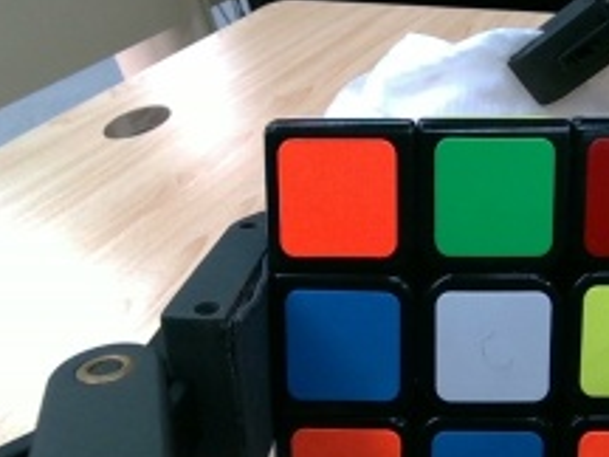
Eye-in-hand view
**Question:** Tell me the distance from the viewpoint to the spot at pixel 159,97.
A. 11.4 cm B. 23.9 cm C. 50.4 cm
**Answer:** C

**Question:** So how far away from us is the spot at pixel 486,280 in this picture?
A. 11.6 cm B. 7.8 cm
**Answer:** B

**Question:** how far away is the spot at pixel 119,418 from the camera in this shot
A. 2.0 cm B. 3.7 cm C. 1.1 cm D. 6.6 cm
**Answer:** D

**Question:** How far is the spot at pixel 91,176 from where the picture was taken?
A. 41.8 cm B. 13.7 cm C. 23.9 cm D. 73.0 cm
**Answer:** A

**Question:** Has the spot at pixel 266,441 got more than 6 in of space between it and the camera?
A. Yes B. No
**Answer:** B

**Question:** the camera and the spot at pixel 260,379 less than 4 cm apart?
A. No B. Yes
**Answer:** A

